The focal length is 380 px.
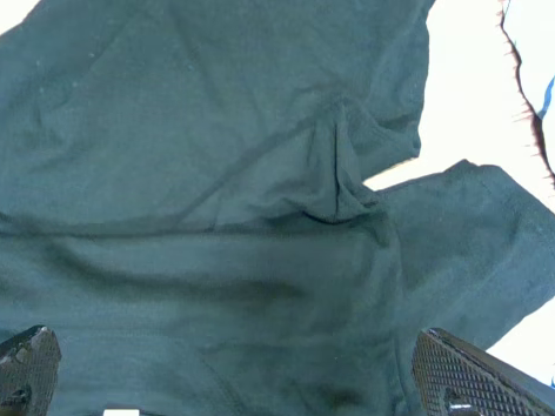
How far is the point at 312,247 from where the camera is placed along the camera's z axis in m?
0.315

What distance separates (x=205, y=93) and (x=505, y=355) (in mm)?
322

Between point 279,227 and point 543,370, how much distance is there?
237mm

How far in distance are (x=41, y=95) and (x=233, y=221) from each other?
19.6cm

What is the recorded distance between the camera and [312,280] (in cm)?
31.4

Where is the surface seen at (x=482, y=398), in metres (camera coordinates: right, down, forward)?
(0.038, 0.035, 0.075)

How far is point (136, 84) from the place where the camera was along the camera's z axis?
0.310 metres

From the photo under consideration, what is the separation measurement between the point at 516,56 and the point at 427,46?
0.073 meters

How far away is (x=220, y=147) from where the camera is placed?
313mm

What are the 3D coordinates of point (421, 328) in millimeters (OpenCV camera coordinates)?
(114, 97, 319)

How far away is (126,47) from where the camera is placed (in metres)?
0.311

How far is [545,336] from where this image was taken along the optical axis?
326 mm

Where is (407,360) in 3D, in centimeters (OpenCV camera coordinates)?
(10.3, 12.2, 31.7)

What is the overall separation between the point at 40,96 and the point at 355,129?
267mm

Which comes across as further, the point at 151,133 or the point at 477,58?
the point at 477,58

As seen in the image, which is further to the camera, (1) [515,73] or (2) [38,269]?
(1) [515,73]

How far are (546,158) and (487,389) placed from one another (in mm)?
321

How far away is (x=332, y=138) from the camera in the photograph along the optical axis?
0.320 meters

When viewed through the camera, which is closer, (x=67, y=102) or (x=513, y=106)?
(x=67, y=102)

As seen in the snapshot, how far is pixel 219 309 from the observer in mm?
307

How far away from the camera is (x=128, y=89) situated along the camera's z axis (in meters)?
0.309
